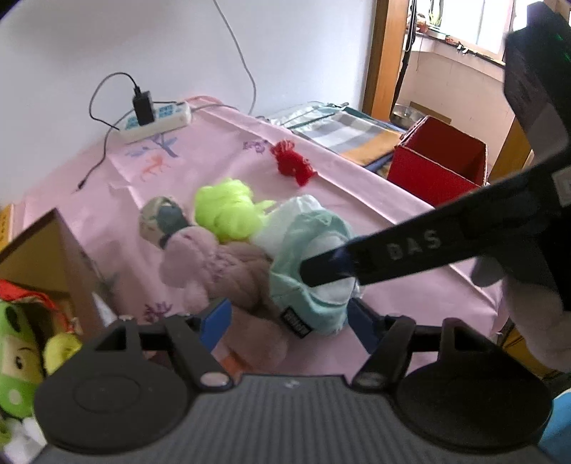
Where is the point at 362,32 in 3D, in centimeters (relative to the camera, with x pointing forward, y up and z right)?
(94.6, 96.1, 32.0)

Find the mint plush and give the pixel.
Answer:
(314, 246)

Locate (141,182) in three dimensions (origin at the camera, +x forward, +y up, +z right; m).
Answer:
(0.375, 0.089, -0.250)

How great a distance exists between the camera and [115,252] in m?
0.28

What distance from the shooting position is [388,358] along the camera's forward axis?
0.07 m

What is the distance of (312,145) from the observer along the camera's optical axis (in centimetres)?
45.0

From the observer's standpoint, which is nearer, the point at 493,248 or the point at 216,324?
the point at 493,248

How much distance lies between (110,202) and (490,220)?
0.45 metres

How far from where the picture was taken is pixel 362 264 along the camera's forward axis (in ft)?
0.33

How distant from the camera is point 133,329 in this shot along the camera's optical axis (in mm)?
79

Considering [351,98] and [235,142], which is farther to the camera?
[351,98]

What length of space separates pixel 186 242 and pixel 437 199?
44.4 cm

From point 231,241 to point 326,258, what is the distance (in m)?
0.15

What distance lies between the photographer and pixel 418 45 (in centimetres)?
139.7

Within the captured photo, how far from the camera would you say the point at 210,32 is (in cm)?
52.3

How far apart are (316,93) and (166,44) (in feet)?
2.24

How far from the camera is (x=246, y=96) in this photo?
0.75m

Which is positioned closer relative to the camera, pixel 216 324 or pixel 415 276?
pixel 216 324
